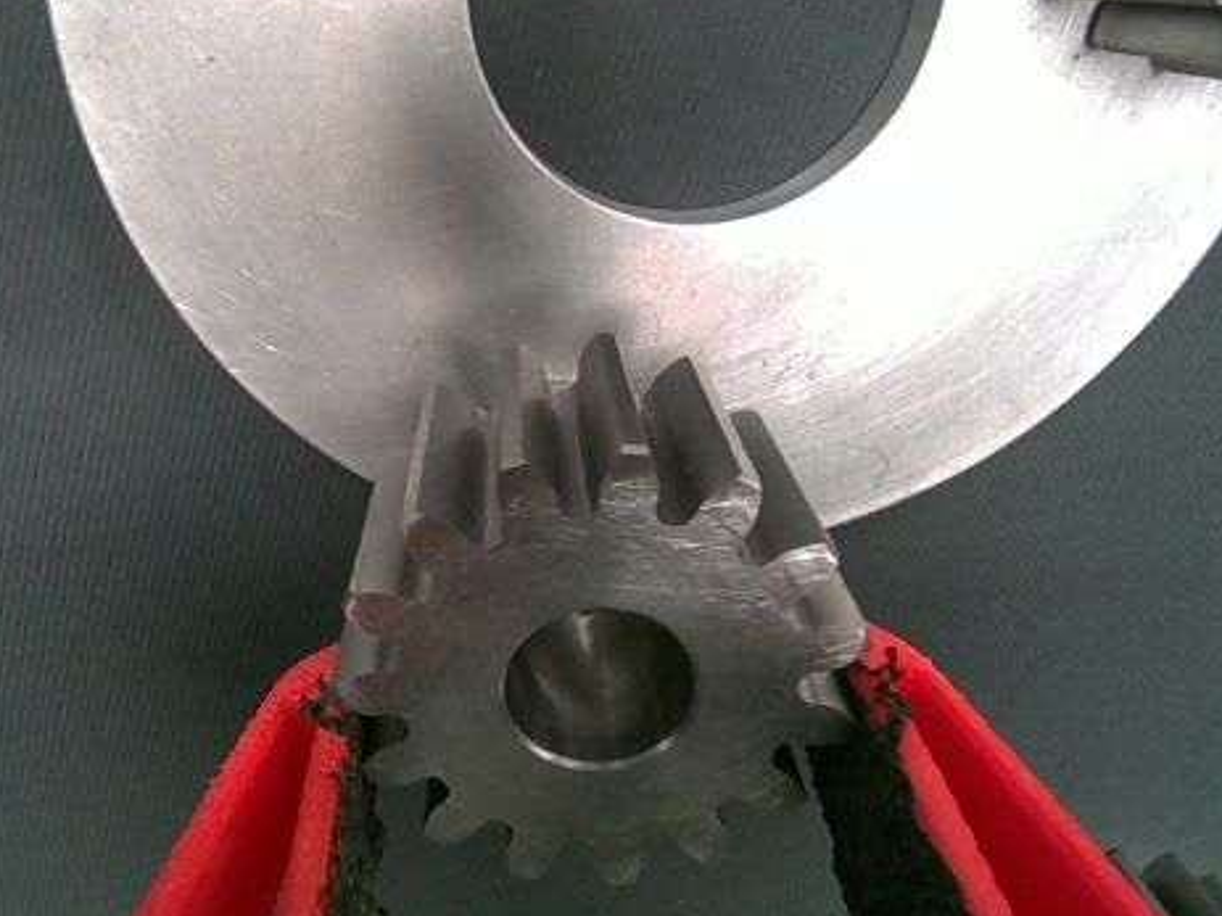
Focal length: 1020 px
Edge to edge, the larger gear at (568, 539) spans 3.8cm.
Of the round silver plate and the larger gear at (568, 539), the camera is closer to the larger gear.
